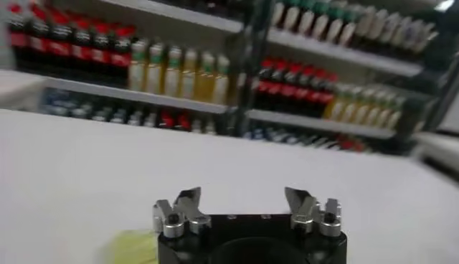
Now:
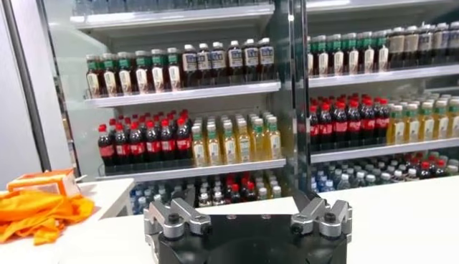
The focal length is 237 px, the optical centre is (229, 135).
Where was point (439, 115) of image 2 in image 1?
[373, 105]
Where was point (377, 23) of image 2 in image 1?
out of view
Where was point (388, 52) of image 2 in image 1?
[353, 30]
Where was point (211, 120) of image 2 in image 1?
[159, 44]
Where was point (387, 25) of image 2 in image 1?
[363, 5]
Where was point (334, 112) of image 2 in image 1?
[285, 75]
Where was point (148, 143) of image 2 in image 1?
[75, 46]
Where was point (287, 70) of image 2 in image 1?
[252, 14]
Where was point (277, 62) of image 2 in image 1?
[245, 1]
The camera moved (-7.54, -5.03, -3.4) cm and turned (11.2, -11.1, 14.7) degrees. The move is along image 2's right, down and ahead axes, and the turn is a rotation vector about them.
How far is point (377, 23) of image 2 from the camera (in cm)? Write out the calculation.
In image 1: out of view, so can't triangulate
Depth ≈ 133.0 cm
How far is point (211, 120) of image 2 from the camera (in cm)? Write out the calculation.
In image 1: (159, 44)
Lens distortion: small
Corrected for the turn = (159, 44) rotated by (-11.2, 11.1, -14.7) degrees = (195, 109)
Disparity in x = 195 - 211 = -16 px
Pixels from centre = 195 - 229 = -34 px
Depth = (focal length · move right - pixels from centre · move ahead) / disparity = (237 · (-7.54) - (-34) · (-3.4)) / (-16) = (-1786.98 - 115.6) / (-16) = -1902.58 / (-16) = 118.9 cm
